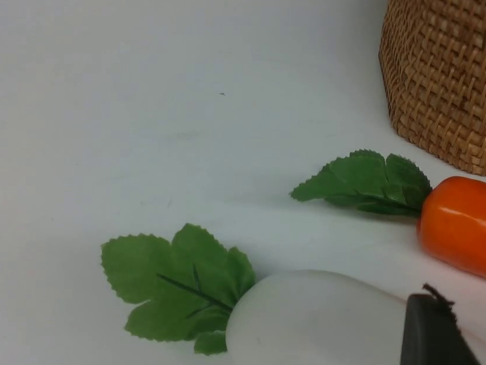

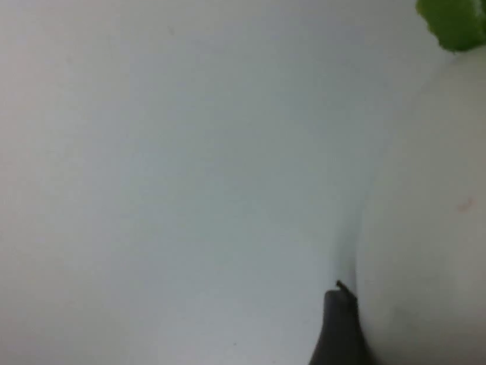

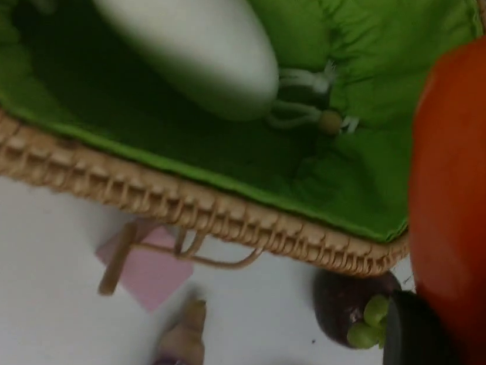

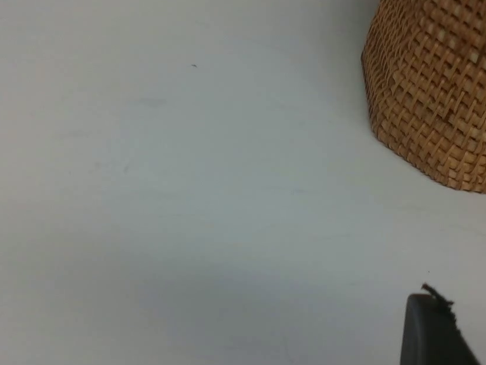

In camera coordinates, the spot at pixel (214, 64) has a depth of 367 mm.
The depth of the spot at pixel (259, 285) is 243 mm.
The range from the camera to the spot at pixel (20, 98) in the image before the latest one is 188 mm.
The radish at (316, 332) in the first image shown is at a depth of 223 mm.
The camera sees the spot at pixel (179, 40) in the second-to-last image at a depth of 270 mm.
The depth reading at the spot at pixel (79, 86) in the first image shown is 374 mm.
